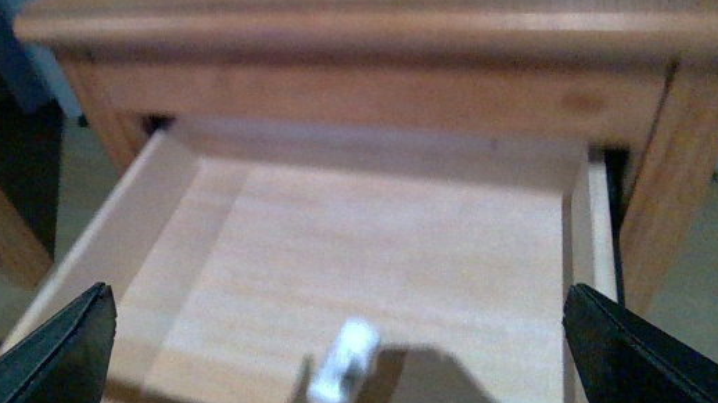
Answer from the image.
[INFO] L/R offset from the gripper to the drawer at (374, 231): Right 5 centimeters.
[INFO] fingertip approach offset of the drawer at (374, 231): 27 centimeters.
